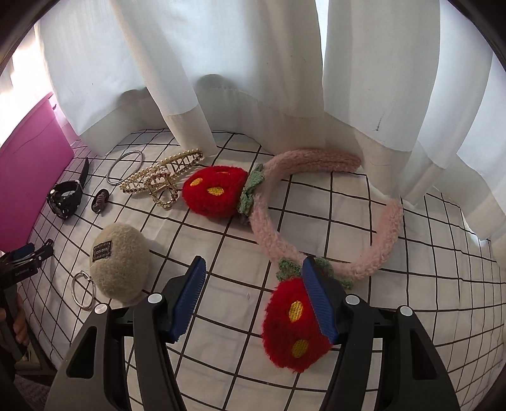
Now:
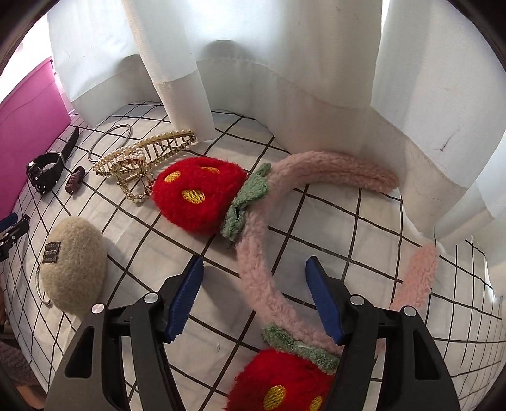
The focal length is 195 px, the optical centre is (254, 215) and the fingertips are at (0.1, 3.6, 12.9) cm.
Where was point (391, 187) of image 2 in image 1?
[355, 165]
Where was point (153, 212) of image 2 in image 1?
[181, 212]
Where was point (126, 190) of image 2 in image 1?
[156, 199]
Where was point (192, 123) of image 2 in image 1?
[199, 143]
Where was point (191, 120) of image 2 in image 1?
[198, 141]
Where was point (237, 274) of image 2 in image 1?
[253, 240]
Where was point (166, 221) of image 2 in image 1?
[194, 216]
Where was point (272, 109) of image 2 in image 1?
[256, 125]
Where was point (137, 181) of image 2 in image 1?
[161, 193]
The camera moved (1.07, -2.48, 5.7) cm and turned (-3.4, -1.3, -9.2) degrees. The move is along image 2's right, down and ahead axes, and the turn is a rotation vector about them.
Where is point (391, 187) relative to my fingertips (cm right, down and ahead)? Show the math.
In image 1: (355, 165)
Lens distortion: too large to triangulate
Depth by eye ≈ 14.2 cm
Right of the camera ≈ 12.4 cm
Down from the camera ≈ -2.5 cm
From the fingertips = (right, down, depth) − fingertips = (12.4, -2.5, 14.2) − (0.1, 3.6, 12.9) = (12.3, -6.1, 1.3) cm
Between the fingers? no
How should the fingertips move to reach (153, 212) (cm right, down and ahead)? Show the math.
In image 1: (181, 212)
Lens distortion: too large to triangulate
Depth by eye ≈ 14.1 cm
Right of the camera ≈ -8.0 cm
Down from the camera ≈ -0.2 cm
From the fingertips = (right, down, depth) − fingertips = (-8.0, -0.2, 14.1) − (0.1, 3.6, 12.9) = (-8.1, -3.8, 1.2) cm
Between the fingers? no
